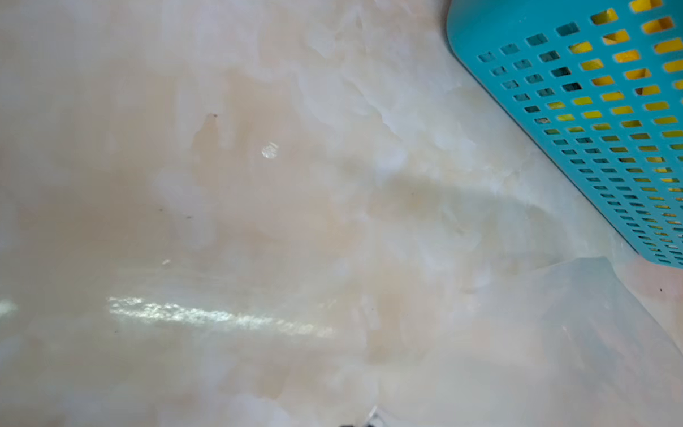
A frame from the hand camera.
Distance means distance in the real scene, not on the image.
Operator: How far would I have to move to get from pixel 29,30 to pixel 634,138 in a straight line?
Robot: It's about 245 millimetres.
Operator: Can you tell if pixel 413,30 is closer to the camera than pixel 86,283? Return a boolean.
Robot: False
Operator: What's the distance to pixel 179,97 from the camera position?
Robot: Roughly 126 millimetres.
Operator: Pixel 634,138 vs pixel 29,30, which is nearer the lens?
Robot: Pixel 29,30, I think.
Operator: What's the distance to pixel 190,421 from the camera position?
Robot: About 116 millimetres from the camera.
Operator: What is the distance between the camera and pixel 77,288?
Robot: Approximately 105 millimetres.
